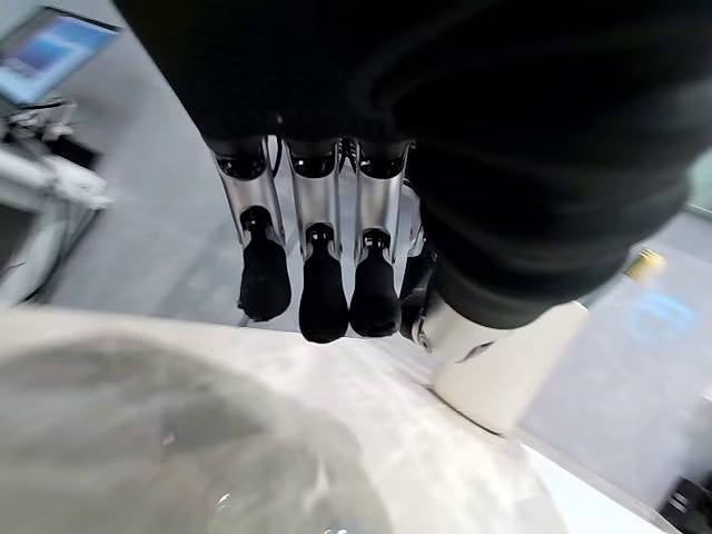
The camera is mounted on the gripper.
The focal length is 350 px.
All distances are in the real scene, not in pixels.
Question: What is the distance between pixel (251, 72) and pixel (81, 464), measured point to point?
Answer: About 0.196m.

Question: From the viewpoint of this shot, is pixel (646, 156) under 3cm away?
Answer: Nope.

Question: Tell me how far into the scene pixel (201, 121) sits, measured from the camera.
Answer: About 0.078m.

